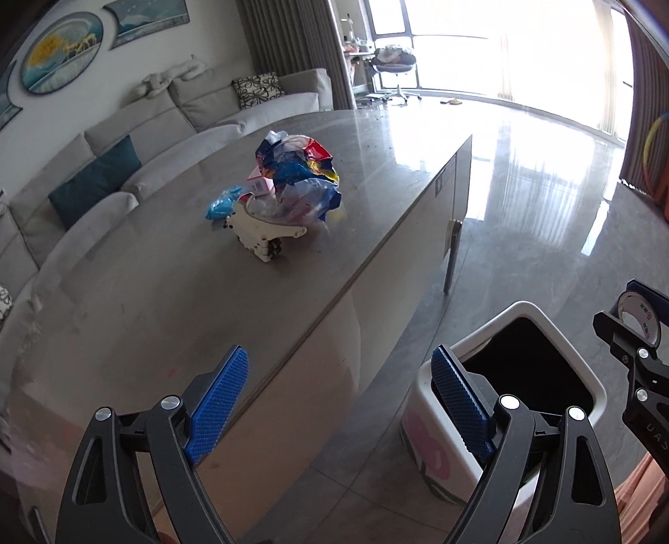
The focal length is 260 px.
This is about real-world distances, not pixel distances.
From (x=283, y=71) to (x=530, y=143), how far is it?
2.264 metres

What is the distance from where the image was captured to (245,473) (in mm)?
176

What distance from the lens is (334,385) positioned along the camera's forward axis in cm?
26.6

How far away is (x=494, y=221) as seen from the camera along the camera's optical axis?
2.843ft

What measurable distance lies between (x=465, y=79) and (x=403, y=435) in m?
4.146

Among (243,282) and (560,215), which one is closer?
(243,282)

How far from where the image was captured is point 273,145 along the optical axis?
239 millimetres

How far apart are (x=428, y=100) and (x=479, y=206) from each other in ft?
8.968

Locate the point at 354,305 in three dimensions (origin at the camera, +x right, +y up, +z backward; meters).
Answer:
(0.018, -0.030, -0.238)

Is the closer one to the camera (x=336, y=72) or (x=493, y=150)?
(x=493, y=150)

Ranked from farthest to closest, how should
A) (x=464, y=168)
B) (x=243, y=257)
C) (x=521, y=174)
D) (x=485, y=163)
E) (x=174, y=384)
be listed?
(x=485, y=163) > (x=521, y=174) > (x=464, y=168) > (x=243, y=257) > (x=174, y=384)

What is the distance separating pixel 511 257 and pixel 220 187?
33.25 inches

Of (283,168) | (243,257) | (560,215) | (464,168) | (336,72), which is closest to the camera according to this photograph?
(283,168)

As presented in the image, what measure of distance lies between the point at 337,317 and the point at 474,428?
0.160m

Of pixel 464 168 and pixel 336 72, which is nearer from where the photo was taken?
pixel 464 168

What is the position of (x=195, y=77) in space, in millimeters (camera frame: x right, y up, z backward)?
(-1116, 1569, -1460)

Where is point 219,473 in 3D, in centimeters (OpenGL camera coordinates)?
(-9.2, -15.8, -14.8)

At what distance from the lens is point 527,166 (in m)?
1.174

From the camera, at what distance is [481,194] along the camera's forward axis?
3.337ft

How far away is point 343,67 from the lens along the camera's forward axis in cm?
176.2

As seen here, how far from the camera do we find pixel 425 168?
339 millimetres

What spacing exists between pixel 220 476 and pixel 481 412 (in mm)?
201

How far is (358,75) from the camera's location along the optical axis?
3.009 meters
